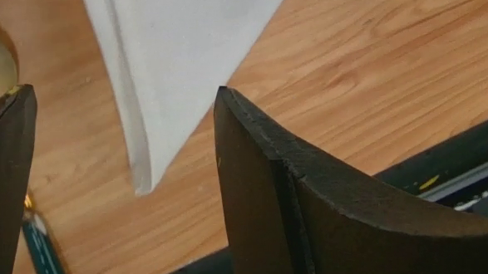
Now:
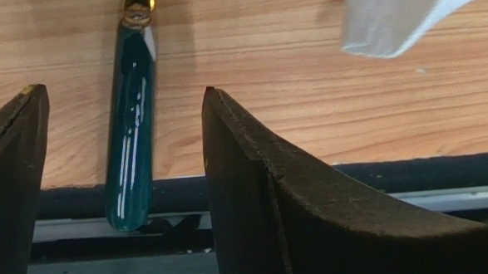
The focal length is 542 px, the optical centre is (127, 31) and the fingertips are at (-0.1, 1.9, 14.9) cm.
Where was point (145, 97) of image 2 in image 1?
[52, 261]
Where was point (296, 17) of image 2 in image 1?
[114, 184]
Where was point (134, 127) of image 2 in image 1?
out of view
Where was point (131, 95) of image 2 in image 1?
[42, 263]
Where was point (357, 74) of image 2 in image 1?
[165, 202]
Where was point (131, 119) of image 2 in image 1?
out of view
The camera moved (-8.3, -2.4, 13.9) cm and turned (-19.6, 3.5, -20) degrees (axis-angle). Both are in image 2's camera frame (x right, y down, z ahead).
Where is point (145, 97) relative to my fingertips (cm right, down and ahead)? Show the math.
Same point in image 1: (52, 261)
Lens distortion: small
Without the rotation = (52, 261) rotated by (19.6, -3.5, 20) degrees = (-14, 26)
Shift in x = -14 − 145 = -159 px
Pixels from centre = -14 − 127 = -141 px
Depth = (focal length × move right − pixels from centre × move ahead) ÷ shift = (542 × (-8.3) − (-141) × 13.9) ÷ (-159) = (-4498.6 − (-1959.9)) ÷ (-159) = -2538.7 ÷ (-159) = 16.0 cm
Right of the camera = (x − centre x) × depth ÷ focal length = (145 − 127) × 16.0 ÷ 542 = 0.5 cm
Down from the camera = (y − centre y) × depth ÷ focal length = (97 − 31) × 16.0 ÷ 542 = 1.9 cm
Offset = (right, down, depth) − fingertips = (0.5, 1.9, 16.0) − (-0.1, 1.9, 14.9) = (0.6, 0.0, 1.1) cm
Between the fingers? maybe
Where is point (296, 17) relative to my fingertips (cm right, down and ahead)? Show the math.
Same point in image 1: (114, 184)
Lens distortion: small
Without the rotation = (114, 184) rotated by (19.6, -3.5, 20) degrees = (64, -20)
Shift in x = 64 − 296 = -232 px
Pixels from centre = 64 − 127 = -63 px
Depth = (focal length × move right − pixels from centre × move ahead) ÷ shift = (542 × (-8.3) − (-63) × 13.9) ÷ (-232) = (-4498.6 − (-875.7)) ÷ (-232) = -3622.9 ÷ (-232) = 15.6 cm
Right of the camera = (x − centre x) × depth ÷ focal length = (296 − 127) × 15.6 ÷ 542 = 4.9 cm
Down from the camera = (y − centre y) × depth ÷ focal length = (17 − 31) × 15.6 ÷ 542 = -0.4 cm
Offset = (right, down, depth) − fingertips = (4.9, -0.4, 15.6) − (-0.1, 1.9, 14.9) = (5.0, -2.3, 0.7) cm
Between the fingers? no
